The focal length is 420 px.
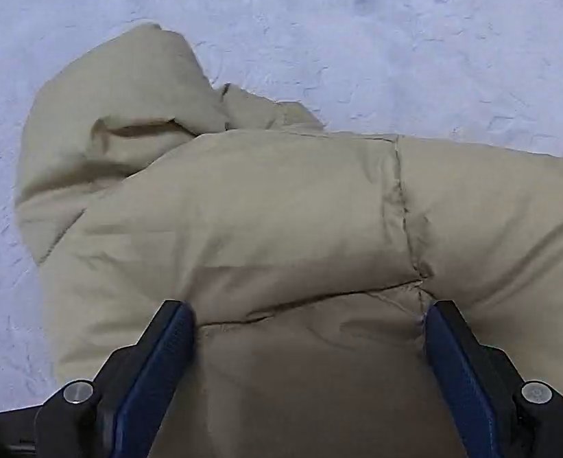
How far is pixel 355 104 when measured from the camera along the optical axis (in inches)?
9.60

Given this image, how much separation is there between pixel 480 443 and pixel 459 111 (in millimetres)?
223

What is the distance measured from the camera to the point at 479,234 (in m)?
0.114

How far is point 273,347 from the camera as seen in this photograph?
116 millimetres

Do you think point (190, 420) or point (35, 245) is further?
point (35, 245)

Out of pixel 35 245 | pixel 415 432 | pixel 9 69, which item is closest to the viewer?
pixel 415 432

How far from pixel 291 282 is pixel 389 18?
224mm

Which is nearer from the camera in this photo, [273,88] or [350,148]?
[350,148]

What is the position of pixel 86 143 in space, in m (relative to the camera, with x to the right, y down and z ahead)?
(-0.063, -0.026, 0.125)

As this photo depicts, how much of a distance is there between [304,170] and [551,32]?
0.301m

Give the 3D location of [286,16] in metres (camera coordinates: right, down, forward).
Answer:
(0.002, -0.140, 0.257)

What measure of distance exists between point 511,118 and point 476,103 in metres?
0.028

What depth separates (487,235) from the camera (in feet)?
0.373

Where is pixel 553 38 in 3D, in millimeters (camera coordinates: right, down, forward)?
(222, -154, 272)

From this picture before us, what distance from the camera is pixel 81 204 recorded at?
0.128 metres

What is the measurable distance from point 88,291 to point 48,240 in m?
0.027

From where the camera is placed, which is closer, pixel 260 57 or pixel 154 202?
pixel 154 202

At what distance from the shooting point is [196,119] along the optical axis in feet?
0.445

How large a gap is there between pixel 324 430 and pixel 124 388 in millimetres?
56

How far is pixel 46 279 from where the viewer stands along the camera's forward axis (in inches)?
4.97

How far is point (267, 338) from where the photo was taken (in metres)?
0.117

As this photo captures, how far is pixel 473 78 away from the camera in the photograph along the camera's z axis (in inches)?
9.88

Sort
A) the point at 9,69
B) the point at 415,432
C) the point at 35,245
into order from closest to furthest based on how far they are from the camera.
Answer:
the point at 415,432
the point at 35,245
the point at 9,69
